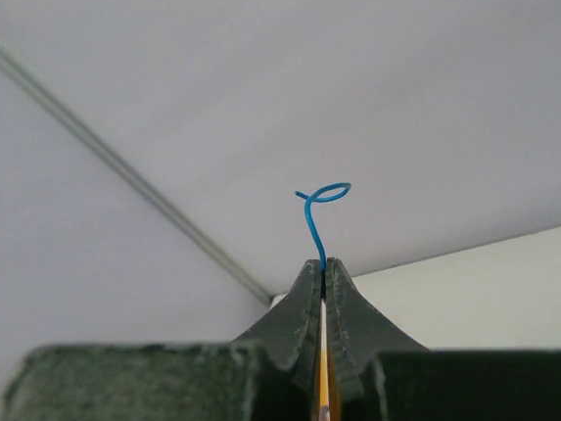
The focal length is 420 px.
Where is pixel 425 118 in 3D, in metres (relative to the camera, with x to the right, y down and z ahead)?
(0.244, -0.154, 0.690)

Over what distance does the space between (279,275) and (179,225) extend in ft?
0.946

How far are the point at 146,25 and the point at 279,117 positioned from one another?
275mm

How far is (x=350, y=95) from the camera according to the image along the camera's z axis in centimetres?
71.0

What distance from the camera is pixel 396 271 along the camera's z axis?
92.4cm

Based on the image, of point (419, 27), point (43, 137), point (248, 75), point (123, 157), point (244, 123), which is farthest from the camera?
point (123, 157)

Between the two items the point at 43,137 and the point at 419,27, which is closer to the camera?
the point at 419,27

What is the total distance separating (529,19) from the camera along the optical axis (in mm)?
536

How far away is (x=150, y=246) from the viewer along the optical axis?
103.6 cm

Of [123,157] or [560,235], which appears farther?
[123,157]

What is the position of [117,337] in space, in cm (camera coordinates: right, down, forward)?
(-33.8, 26.7, 92.3)

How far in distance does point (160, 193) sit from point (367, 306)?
3.380 ft

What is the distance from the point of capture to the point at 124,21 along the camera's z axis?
77.1 cm

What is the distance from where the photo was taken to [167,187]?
105.6 centimetres

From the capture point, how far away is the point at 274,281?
116.7 cm

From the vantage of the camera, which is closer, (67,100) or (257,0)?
(257,0)

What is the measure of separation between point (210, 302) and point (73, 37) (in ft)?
2.148

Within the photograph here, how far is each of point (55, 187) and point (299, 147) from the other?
516 mm

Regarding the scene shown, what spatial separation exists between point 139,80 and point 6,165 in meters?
0.306

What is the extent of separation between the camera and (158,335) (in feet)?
3.226

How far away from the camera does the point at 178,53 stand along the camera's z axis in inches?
30.60

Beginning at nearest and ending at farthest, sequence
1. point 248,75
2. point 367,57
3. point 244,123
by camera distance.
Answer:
point 367,57 → point 248,75 → point 244,123

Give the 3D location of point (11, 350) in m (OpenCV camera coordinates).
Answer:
(-0.470, 0.248, 0.790)
